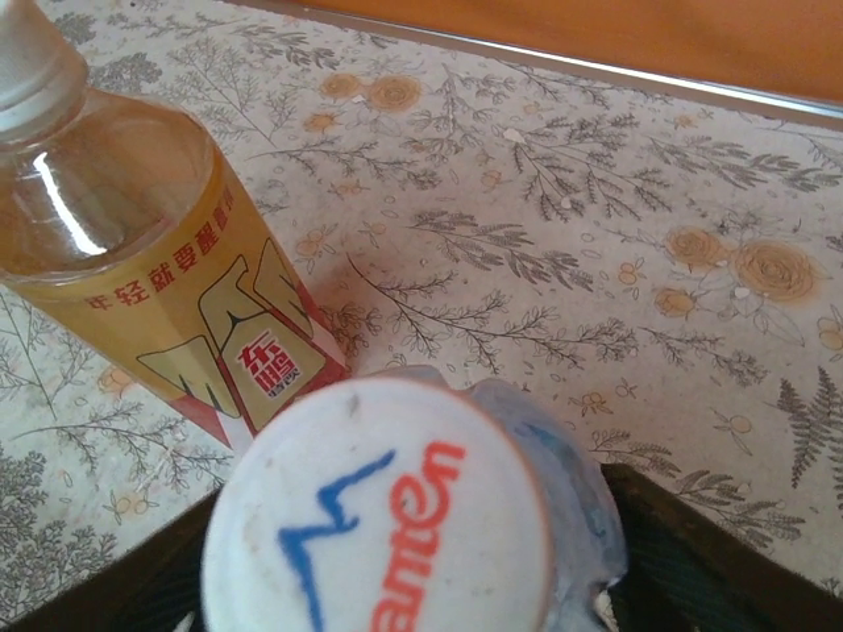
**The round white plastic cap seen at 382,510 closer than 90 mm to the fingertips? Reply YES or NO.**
YES

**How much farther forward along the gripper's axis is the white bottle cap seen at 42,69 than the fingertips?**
Close to 4.1 cm.

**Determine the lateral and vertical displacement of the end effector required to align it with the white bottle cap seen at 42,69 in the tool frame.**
It's 7.8 cm to the left and 7.1 cm up in the gripper's frame.

